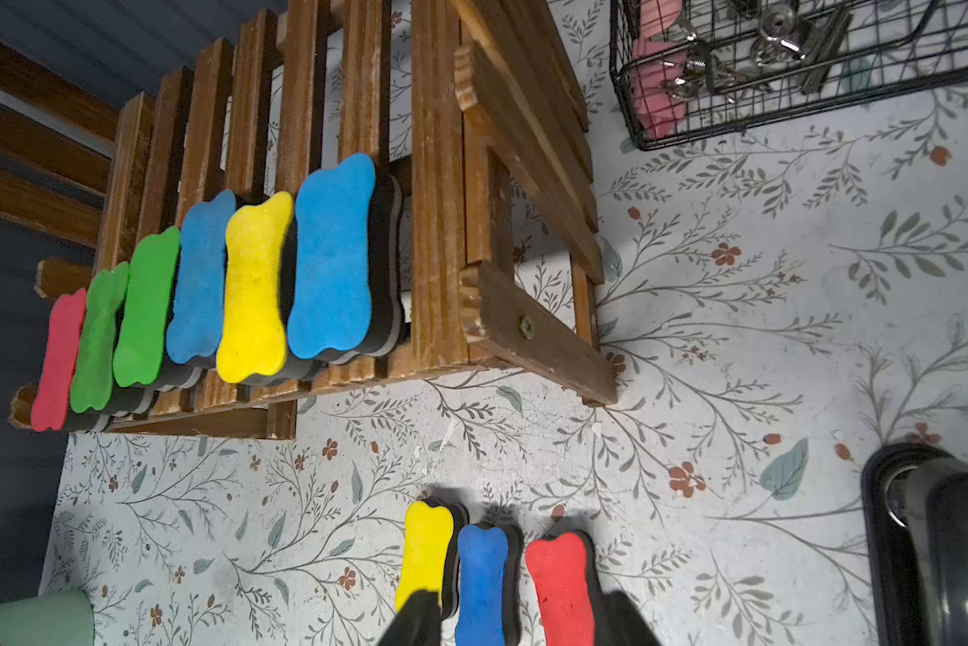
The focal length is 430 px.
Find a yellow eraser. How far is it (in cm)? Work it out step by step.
Pixel: (254, 333)
Endpoints: (251, 375), (257, 205)
Apparent size = sqrt((257 - 251)^2 + (375 - 205)^2) = 170 px
Physical size: about 6.7 cm
Distance from the camera = focal length * physical size / apparent size = 430 * 6.7 / 170 = 16.9 cm
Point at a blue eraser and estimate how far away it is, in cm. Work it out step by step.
Pixel: (194, 333)
Endpoints: (190, 361), (212, 199)
Apparent size = sqrt((212 - 190)^2 + (361 - 199)^2) = 163 px
Physical size: about 6.9 cm
Distance from the camera = focal length * physical size / apparent size = 430 * 6.9 / 163 = 18.2 cm
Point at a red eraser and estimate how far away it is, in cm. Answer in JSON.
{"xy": [560, 559], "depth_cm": 25.4}
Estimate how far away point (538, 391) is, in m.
0.30
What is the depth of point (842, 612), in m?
0.21
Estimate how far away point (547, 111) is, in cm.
22.2
